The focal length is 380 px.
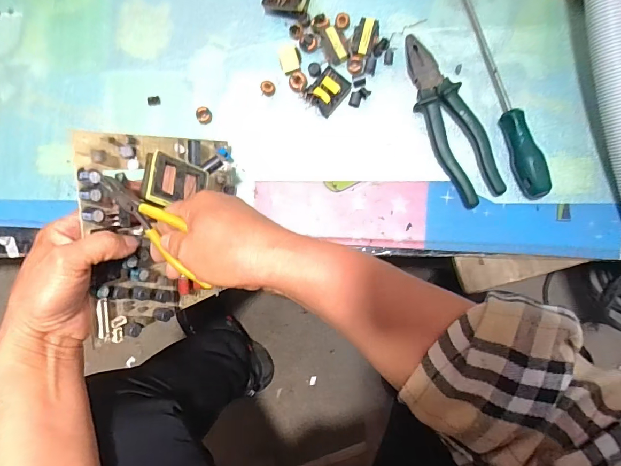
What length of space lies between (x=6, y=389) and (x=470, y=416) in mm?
299

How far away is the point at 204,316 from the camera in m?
0.667

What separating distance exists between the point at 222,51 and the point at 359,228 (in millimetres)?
278

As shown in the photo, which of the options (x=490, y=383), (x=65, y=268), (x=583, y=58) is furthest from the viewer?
(x=583, y=58)

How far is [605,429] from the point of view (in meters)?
0.185

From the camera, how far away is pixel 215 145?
1.389 ft

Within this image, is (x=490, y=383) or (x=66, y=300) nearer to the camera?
(x=490, y=383)

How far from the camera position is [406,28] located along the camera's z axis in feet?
1.423

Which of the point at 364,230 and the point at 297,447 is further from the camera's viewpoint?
the point at 297,447

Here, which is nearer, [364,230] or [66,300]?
[66,300]

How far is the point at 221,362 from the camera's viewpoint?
21.68 inches

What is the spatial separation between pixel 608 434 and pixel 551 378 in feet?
0.111

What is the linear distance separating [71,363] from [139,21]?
0.417 meters

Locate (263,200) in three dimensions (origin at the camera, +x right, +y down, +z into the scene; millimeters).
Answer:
(-57, -40, 454)

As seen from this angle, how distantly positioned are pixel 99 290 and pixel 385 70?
1.224 ft

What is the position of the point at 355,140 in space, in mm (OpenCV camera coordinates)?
(53, -109, 445)

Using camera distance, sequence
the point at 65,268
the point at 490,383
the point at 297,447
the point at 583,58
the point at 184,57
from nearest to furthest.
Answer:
the point at 490,383, the point at 65,268, the point at 583,58, the point at 184,57, the point at 297,447

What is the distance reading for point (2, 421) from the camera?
0.250 meters

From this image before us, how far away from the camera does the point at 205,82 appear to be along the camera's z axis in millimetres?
467

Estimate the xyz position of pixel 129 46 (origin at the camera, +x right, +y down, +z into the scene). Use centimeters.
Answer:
(-23.1, -23.8, 47.9)

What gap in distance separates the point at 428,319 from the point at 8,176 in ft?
1.826

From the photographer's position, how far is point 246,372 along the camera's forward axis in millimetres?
640

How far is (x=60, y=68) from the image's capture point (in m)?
0.493
